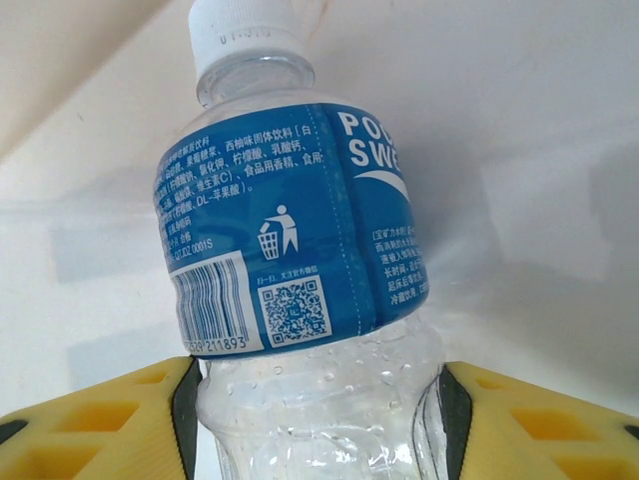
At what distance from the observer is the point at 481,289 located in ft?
0.342

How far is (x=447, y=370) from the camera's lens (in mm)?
88

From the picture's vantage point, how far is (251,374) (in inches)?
3.08

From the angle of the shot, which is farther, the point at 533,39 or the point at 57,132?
the point at 57,132

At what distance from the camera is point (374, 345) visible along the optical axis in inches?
3.19

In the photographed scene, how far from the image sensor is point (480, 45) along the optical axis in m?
0.099

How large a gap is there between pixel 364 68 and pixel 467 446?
0.341ft

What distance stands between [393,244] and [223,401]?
0.048 meters

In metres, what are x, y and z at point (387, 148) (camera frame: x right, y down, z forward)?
(0.015, -0.020, 0.086)

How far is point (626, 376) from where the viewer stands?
3.39 inches

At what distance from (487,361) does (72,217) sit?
28.2 centimetres

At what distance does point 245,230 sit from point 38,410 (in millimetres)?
47

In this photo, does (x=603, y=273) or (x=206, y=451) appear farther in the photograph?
(x=206, y=451)

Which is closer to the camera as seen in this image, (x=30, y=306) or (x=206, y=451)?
(x=206, y=451)

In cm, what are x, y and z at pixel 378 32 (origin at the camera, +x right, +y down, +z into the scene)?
(1.8, -6.2, 11.6)

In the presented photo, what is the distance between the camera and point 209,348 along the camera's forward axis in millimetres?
75

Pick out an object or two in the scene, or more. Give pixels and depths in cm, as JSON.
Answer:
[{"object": "blue-label bottle", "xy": [300, 250], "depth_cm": 7.1}]

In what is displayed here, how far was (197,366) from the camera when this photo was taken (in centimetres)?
8.7
